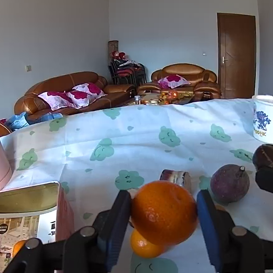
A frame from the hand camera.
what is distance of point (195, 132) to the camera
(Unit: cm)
Maybe 42.5 cm.
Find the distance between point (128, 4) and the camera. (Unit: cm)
Approximately 387.2 cm.
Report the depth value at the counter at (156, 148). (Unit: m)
About 0.372 m from the camera.
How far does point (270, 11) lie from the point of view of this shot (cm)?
It's 235.1 cm away.
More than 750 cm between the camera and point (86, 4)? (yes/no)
no
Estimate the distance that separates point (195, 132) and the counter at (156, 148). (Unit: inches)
Somewhere around 4.5 in.
